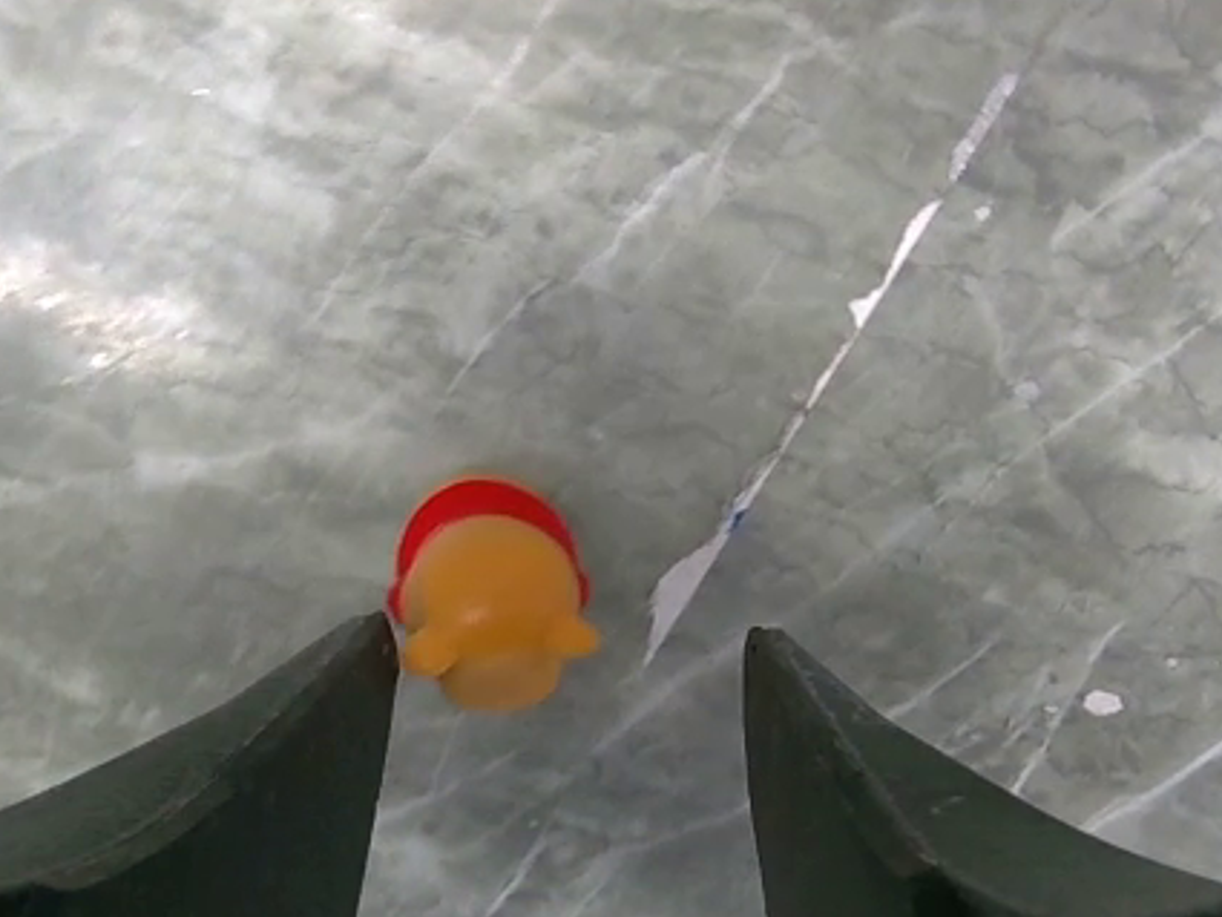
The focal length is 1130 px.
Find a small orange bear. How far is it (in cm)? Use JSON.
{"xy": [487, 596], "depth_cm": 14.1}
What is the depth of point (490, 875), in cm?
20.4
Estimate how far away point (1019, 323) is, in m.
0.189
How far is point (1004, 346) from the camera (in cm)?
18.9
